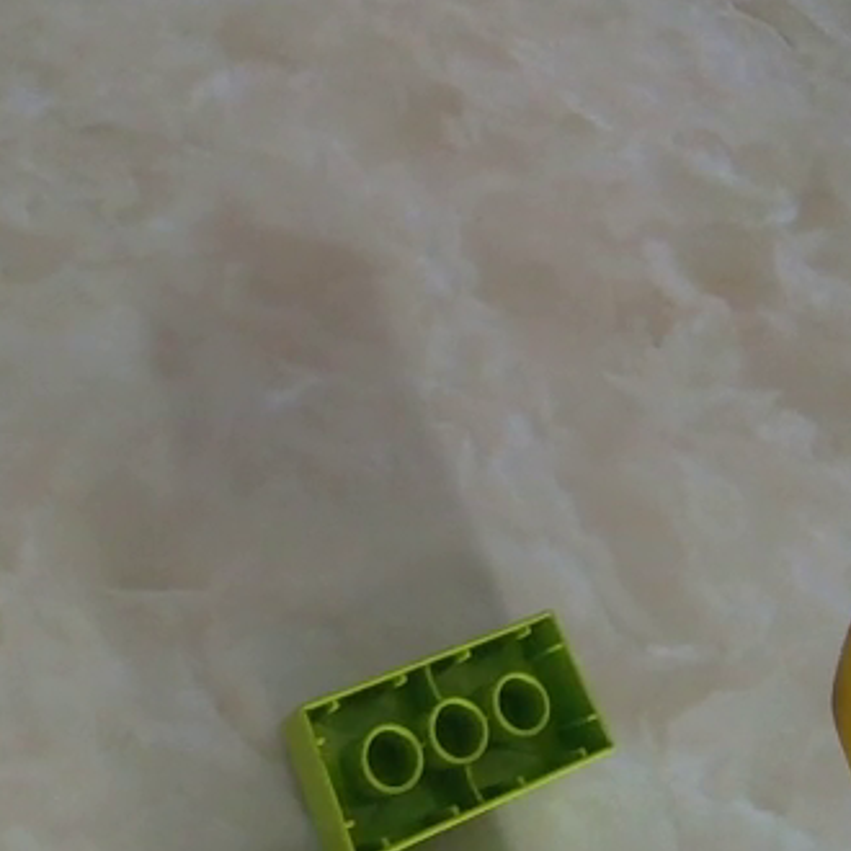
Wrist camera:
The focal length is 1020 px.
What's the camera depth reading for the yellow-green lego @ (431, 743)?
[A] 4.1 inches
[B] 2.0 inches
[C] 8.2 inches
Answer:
[C] 8.2 inches
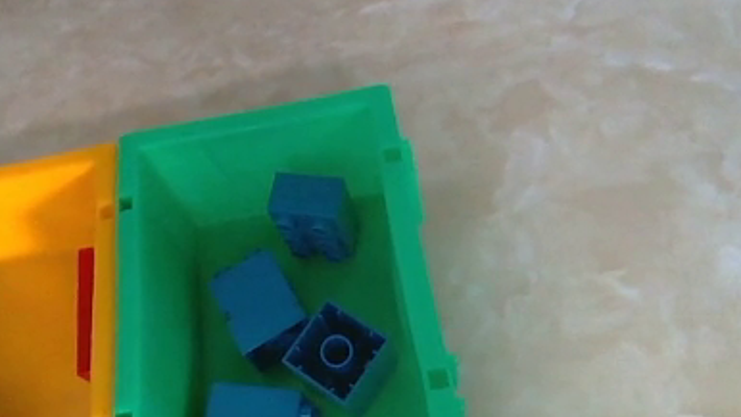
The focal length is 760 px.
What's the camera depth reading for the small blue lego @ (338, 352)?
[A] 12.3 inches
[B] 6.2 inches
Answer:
[A] 12.3 inches
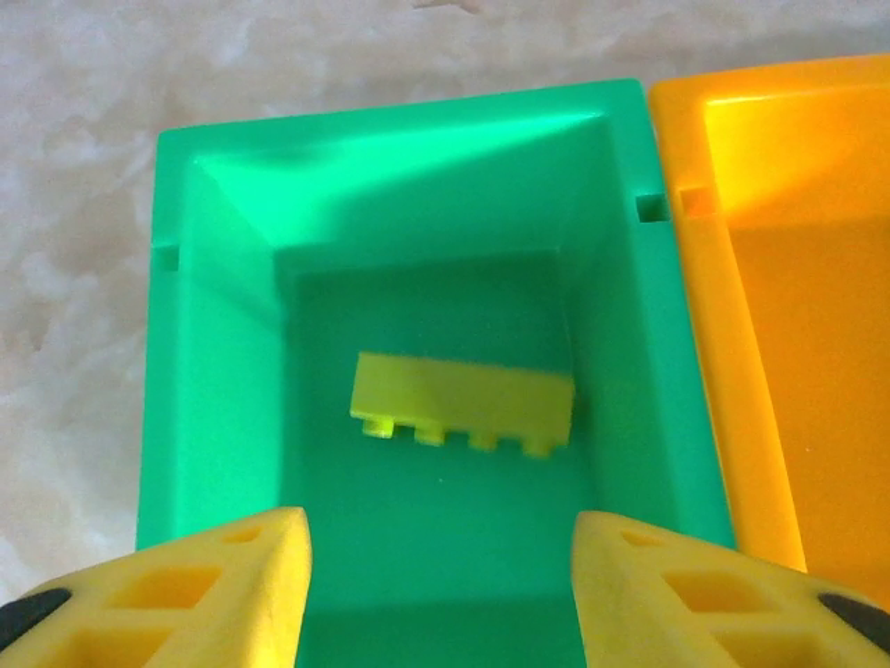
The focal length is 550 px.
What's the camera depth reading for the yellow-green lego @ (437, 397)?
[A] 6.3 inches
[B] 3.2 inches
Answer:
[A] 6.3 inches
